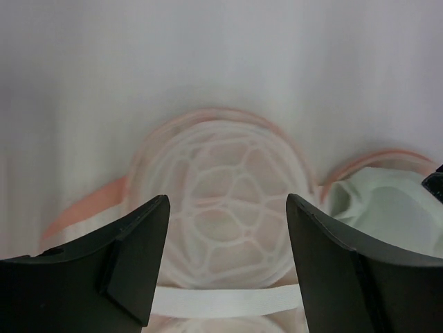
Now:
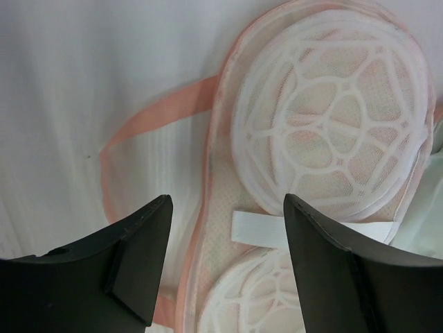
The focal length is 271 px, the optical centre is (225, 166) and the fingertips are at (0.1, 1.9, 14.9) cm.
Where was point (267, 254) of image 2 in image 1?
[184, 324]
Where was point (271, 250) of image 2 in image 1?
[188, 320]
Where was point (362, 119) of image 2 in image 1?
[259, 195]
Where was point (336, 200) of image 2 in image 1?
[248, 268]
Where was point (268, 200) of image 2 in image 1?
[180, 275]
